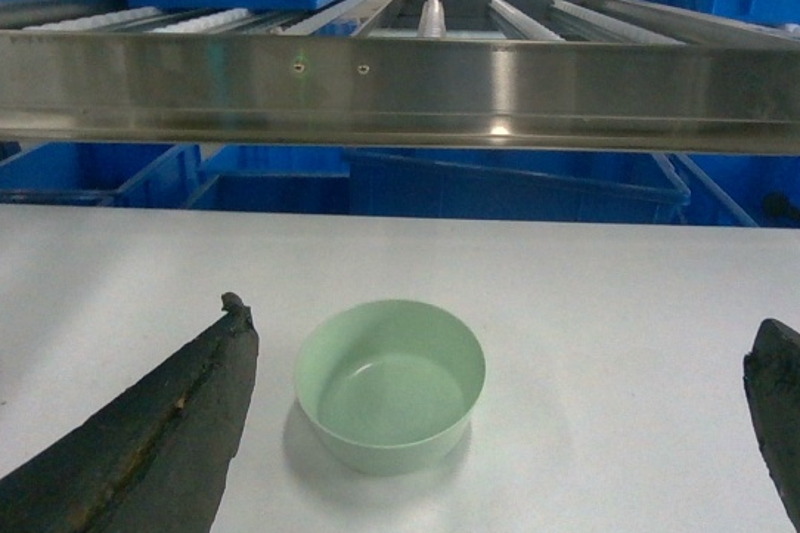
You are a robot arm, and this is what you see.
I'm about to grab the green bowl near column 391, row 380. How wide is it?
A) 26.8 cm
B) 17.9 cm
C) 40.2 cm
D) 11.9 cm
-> D
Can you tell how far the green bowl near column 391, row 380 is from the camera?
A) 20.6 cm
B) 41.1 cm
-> B
